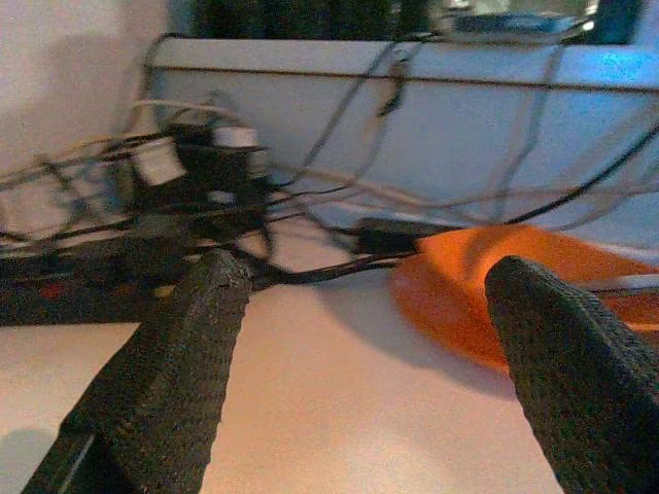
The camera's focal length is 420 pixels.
Question: Is the black power strip seen at [92, 279] nearer to the camera than the pale backsplash wall seen at [464, 134], or the other way round?
Answer: The black power strip

Question: distance point [129, 379] and the pale backsplash wall seen at [464, 134]
Give it in cm. A rough figure will do.
Answer: 47 centimetres

Question: Need to know the nearer one: point [94, 305] or point [129, 379].
Answer: Point [129, 379]

Question: Point [516, 332] and point [532, 121]: which of them is farther from the lens?
Answer: Point [532, 121]

